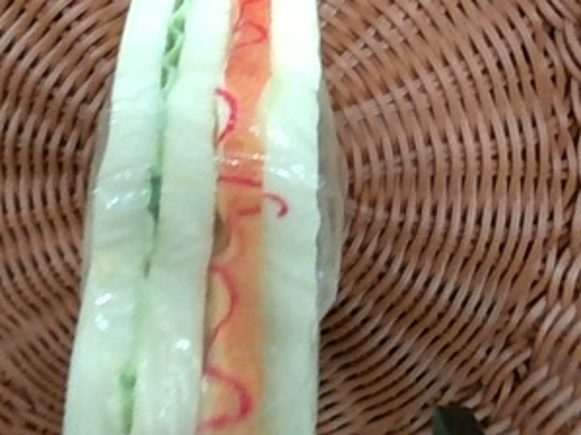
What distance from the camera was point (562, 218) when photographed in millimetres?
242

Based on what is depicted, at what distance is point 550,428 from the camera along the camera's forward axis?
233mm

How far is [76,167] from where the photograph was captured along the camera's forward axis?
0.245 meters

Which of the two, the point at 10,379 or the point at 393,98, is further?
the point at 10,379

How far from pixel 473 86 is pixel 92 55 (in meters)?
0.120

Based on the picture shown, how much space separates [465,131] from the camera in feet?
0.778

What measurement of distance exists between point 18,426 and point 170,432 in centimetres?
14.5

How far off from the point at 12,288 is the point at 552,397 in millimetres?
179

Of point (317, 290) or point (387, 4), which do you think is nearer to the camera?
point (317, 290)

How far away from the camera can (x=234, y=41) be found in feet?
0.596

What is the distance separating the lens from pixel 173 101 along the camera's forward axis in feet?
0.570

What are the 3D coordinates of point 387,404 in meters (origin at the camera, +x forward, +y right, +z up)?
(0.264, 0.033, -0.064)

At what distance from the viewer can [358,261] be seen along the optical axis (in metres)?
0.250

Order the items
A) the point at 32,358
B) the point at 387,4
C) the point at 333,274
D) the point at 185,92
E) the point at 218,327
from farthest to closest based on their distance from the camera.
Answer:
the point at 32,358 > the point at 387,4 > the point at 333,274 > the point at 185,92 > the point at 218,327

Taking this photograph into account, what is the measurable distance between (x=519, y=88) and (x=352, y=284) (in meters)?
0.083

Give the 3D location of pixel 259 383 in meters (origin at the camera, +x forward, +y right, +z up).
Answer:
(0.148, -0.006, -0.032)

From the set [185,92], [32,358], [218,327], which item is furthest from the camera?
[32,358]

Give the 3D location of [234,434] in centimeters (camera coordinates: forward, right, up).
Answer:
(14.4, -1.1, -4.1)

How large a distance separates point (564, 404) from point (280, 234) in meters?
0.125

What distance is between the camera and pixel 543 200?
9.50 inches

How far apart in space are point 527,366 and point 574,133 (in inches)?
3.03

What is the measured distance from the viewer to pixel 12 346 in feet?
0.860

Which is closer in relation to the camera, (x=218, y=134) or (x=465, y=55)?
(x=218, y=134)
